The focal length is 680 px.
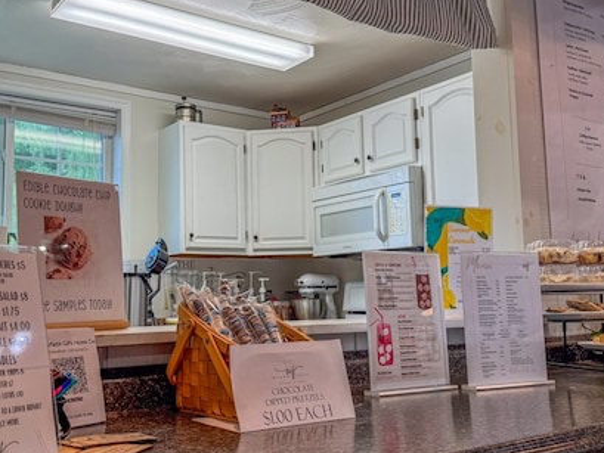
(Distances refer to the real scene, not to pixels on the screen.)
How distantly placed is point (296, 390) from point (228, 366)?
11cm

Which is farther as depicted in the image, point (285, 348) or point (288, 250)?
point (288, 250)

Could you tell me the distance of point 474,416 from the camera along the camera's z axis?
1132 mm

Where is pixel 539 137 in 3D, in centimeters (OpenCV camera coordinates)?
(77, -29, 225)

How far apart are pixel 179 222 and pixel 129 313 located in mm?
628

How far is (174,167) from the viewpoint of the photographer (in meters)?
4.15

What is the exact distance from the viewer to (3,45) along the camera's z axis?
3.48m

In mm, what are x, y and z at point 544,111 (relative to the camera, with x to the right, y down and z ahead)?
(795, -380, 2287)

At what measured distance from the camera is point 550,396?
4.47 ft

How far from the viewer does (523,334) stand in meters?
1.54

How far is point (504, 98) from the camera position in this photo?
224 centimetres

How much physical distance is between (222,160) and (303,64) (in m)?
0.81

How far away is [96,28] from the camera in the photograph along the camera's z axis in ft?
10.7

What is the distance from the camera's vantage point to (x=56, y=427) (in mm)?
826

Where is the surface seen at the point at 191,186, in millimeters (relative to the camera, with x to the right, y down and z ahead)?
(-679, -244, 4120)

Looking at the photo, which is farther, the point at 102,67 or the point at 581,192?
the point at 102,67

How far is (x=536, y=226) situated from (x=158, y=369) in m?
1.41

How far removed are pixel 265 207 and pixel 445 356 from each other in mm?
2975

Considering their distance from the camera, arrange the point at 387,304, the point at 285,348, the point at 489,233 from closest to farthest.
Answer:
the point at 285,348 → the point at 387,304 → the point at 489,233

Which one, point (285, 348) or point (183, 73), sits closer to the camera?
point (285, 348)

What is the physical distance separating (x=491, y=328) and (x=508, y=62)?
1.09m

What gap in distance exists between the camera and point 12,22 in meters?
3.21

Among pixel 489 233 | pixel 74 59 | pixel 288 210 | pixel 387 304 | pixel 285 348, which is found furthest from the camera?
pixel 288 210
